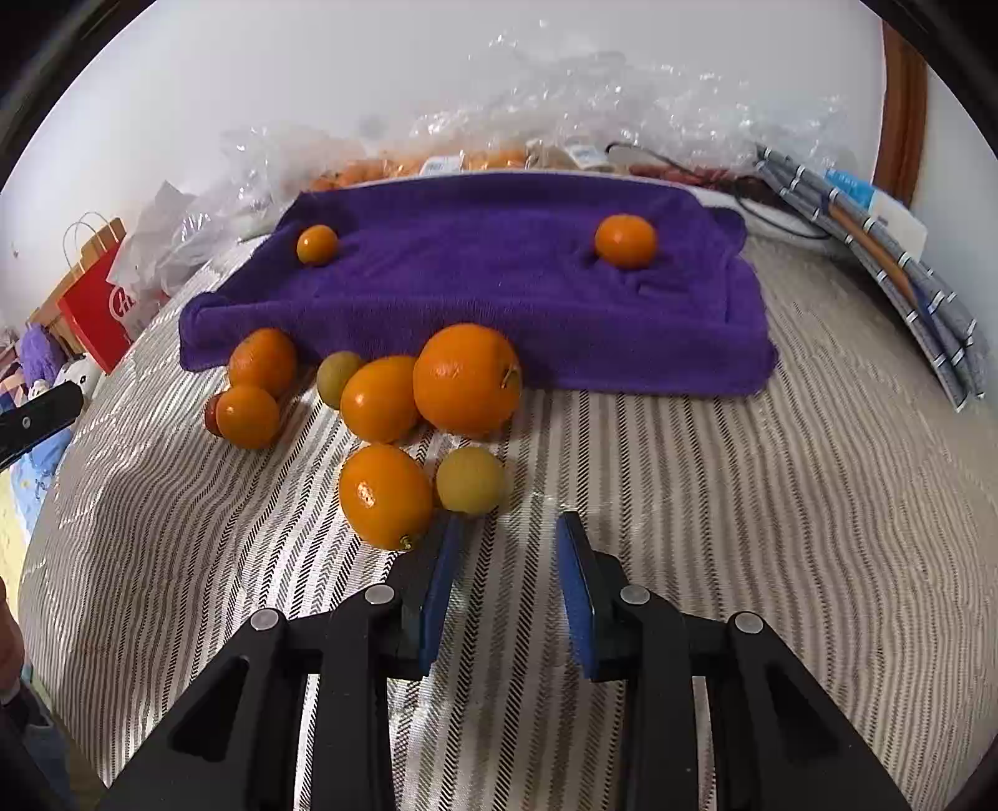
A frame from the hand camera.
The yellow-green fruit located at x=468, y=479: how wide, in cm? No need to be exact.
2
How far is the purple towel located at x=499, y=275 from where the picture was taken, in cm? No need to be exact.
22
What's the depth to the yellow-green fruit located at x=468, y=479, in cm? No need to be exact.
12
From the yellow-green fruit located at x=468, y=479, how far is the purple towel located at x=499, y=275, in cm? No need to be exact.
15
